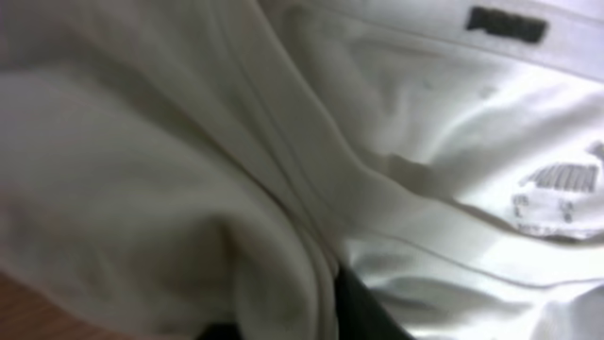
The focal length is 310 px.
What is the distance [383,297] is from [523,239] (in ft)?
0.198

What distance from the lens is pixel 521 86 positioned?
0.100 metres

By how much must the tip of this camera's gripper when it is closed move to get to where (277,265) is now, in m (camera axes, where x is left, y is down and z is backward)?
(0.008, -0.002, -0.006)

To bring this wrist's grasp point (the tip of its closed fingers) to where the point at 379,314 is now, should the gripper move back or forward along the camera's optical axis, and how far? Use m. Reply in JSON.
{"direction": "back", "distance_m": 0.033}

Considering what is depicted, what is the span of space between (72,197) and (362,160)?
8.9 cm

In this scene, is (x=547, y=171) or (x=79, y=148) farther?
(x=547, y=171)

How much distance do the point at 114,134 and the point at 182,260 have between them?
4.4 cm

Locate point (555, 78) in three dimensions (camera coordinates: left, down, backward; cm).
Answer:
(-8.3, -3.0, -10.0)

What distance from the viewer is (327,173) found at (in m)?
0.100

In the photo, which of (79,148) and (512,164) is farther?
(512,164)

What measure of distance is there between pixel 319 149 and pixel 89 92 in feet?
0.223

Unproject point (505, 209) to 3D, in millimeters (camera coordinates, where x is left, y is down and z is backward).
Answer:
(-75, 14, -114)

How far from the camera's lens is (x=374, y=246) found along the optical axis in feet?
0.355

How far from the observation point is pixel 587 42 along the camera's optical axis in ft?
0.323

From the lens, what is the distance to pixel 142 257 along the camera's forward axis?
9.6 centimetres

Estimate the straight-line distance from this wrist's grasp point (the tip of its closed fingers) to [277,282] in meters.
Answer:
0.013

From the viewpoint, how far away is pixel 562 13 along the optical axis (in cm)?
9.5

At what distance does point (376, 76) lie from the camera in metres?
0.096

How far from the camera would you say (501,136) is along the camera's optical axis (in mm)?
105

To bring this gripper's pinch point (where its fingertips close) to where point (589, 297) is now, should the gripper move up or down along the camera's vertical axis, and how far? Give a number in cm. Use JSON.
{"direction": "down", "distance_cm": 2.4}

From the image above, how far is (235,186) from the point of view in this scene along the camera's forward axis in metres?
0.096

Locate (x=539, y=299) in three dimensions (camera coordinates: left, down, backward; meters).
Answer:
(-0.103, 0.056, -0.133)
